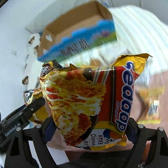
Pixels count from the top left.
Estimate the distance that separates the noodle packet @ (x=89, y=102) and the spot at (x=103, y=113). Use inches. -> 0.7
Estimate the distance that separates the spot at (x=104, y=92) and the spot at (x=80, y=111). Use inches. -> 1.1
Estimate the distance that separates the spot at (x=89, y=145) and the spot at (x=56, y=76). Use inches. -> 3.9
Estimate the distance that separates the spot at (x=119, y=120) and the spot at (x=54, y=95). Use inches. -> 2.6
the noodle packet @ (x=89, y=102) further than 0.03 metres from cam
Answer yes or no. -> Yes.
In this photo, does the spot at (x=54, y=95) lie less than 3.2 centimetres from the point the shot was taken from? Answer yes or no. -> No.
